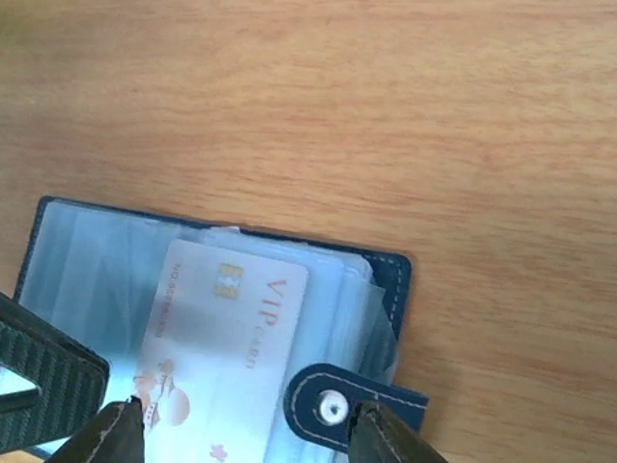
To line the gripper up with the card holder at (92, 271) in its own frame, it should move 2.4 inches to the left and 1.2 inches down.
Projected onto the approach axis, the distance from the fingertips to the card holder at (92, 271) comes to 4.4 inches.
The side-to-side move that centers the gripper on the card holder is 2.4 inches to the left.
